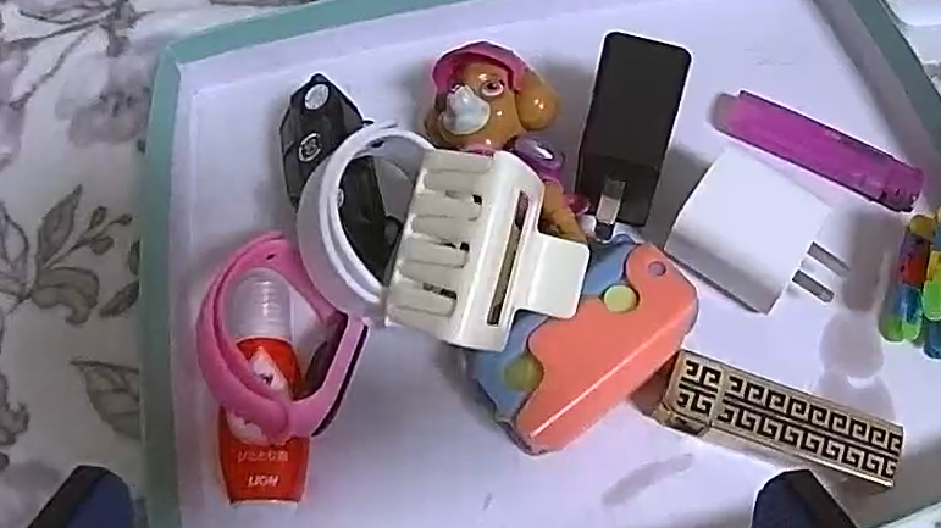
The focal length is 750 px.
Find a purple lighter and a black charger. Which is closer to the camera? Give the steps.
Purple lighter: at (814, 145), depth ≈ 25.1 cm
Black charger: at (634, 115), depth ≈ 22.7 cm
Compare the depths: 22.7 < 25.1
Closer to the camera: black charger
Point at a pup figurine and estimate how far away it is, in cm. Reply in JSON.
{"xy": [485, 103], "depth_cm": 24.2}
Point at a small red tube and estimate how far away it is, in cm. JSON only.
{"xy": [261, 444], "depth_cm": 21.0}
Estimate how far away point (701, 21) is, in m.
0.294
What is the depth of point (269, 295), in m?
0.239
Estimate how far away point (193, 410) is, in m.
0.236
